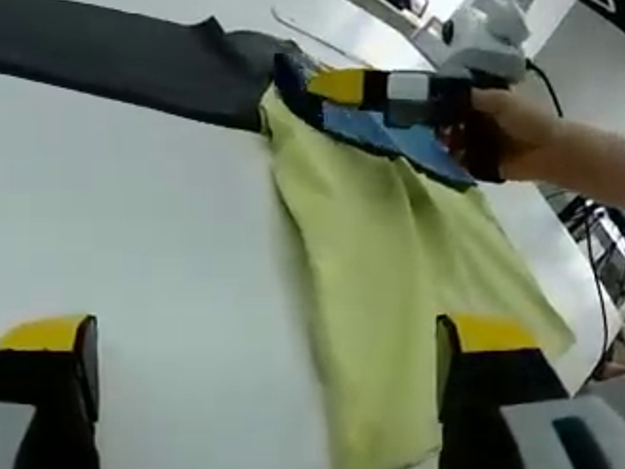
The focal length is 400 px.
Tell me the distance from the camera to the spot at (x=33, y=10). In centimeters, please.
20.0 centimeters.

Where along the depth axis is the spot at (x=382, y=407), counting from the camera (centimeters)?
18.6 centimeters.

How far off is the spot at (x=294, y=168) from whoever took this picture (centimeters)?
26.2 centimeters.

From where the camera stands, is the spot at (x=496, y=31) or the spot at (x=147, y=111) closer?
The spot at (x=147, y=111).

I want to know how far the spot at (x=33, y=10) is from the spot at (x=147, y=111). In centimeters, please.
12.7 centimeters.

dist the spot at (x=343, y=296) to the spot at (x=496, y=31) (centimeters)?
24.0 centimeters.

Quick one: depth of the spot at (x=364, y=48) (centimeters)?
71.5 centimeters.

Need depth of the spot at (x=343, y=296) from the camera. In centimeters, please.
21.7 centimeters.

